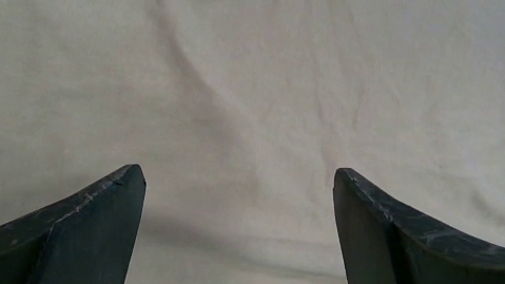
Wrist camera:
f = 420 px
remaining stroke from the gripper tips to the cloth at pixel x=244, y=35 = 0.09 meters
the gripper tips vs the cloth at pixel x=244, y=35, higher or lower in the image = lower
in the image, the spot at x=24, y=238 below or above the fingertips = below
